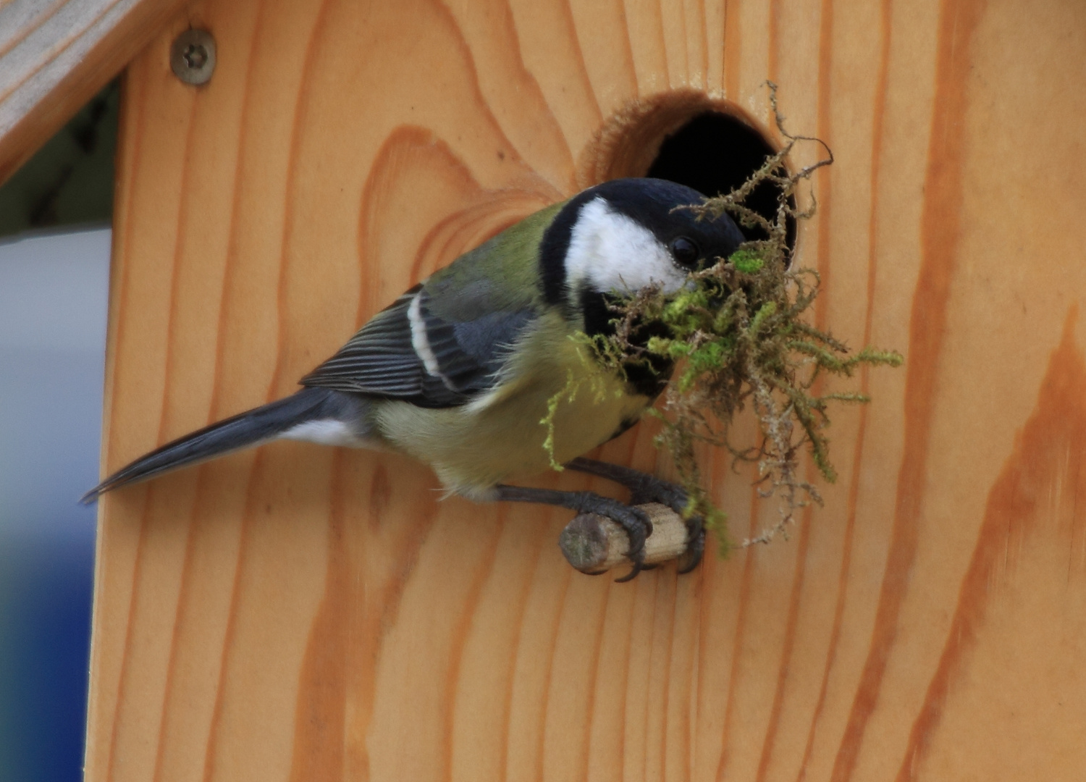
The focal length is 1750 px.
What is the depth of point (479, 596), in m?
0.36
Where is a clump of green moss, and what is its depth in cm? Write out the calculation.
Pixel: (745, 354)
Edge pixels: (745, 543), (771, 84)
Span in pixels = √((771 - 745)² + (543 - 84)²) = 460 px
Actual span ≈ 7.9 cm
Distance from the camera = focal length × actual span / span in pixels = 1750 × 7.9 / 460 = 30.1 cm
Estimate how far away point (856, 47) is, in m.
0.32
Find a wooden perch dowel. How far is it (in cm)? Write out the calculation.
Pixel: (614, 542)
Edge pixels: (560, 547), (685, 531)
Span in pixels = √((685 - 560)² + (547 - 531)²) = 126 px
Actual span ≈ 2.3 cm
Distance from the camera = focal length × actual span / span in pixels = 1750 × 2.3 / 126 = 31.9 cm
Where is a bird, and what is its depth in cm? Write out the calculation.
Pixel: (501, 362)
Edge pixels: (82, 497), (740, 242)
Span in pixels = √((740 - 82)² + (497 - 242)²) = 706 px
Actual span ≈ 14.0 cm
Distance from the camera = focal length × actual span / span in pixels = 1750 × 14.0 / 706 = 34.7 cm
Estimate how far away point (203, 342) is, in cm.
36.9
